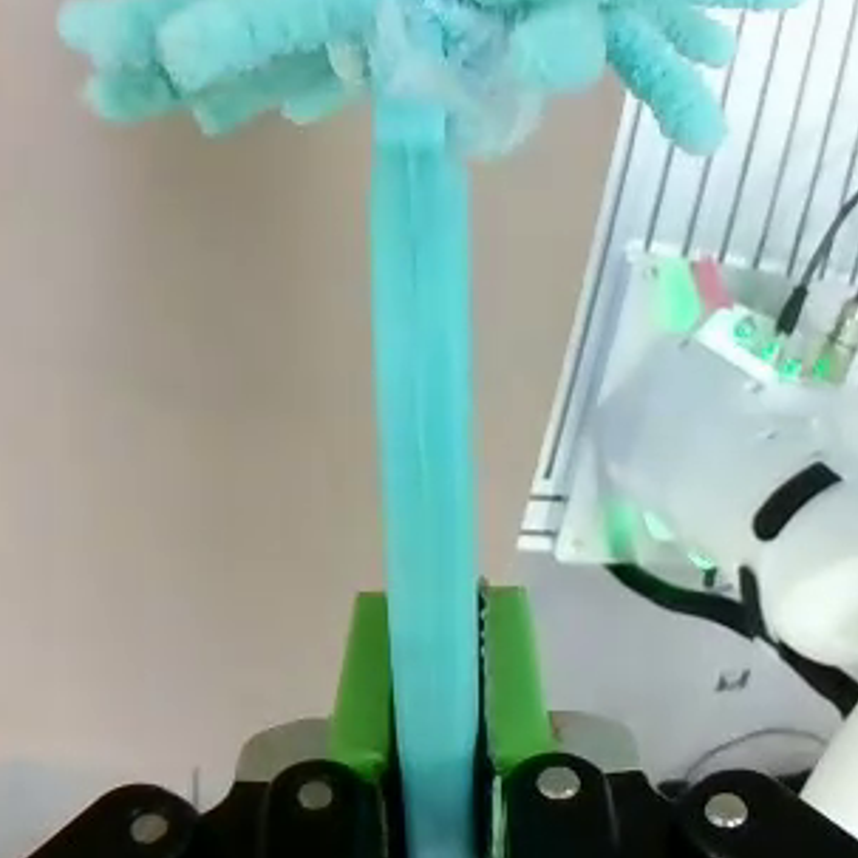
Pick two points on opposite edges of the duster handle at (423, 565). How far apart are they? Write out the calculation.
Physical size ≈ 1.0 cm
Opposite edges: (385, 567), (478, 564)
Apparent size = √((478 − 385)² + (567 − 564)²) = 93 px
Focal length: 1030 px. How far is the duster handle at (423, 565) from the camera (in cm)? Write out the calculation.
Distance = focal length × physical size ÷ apparent size = 1030 × 1.0 ÷ 93 = 11.1 cm
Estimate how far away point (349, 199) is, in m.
0.480
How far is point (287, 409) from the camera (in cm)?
51.7
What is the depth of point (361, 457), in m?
0.536
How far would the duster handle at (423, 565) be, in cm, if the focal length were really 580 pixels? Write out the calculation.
Distance = focal length × physical size ÷ apparent size = 580 × 1.0 ÷ 93 = 6.2 cm
